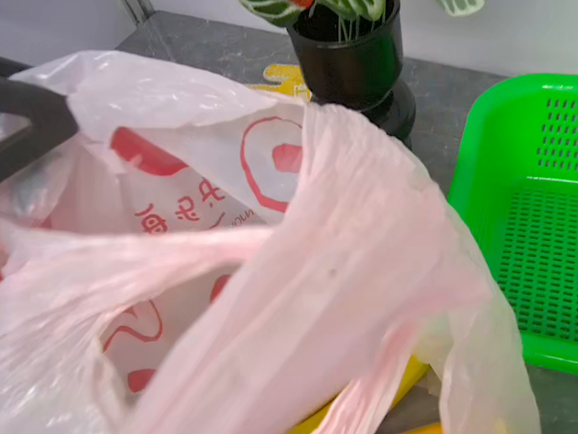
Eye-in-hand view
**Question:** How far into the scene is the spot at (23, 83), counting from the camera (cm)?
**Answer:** 19.1 cm.

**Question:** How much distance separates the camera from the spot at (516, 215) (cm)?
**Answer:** 41.0 cm.

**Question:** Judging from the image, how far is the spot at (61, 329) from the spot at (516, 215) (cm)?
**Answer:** 39.3 cm.

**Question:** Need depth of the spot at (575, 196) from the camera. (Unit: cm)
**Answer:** 40.3 cm.

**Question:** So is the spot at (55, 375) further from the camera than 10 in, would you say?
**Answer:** No.

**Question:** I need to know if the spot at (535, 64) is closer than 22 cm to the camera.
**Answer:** No.

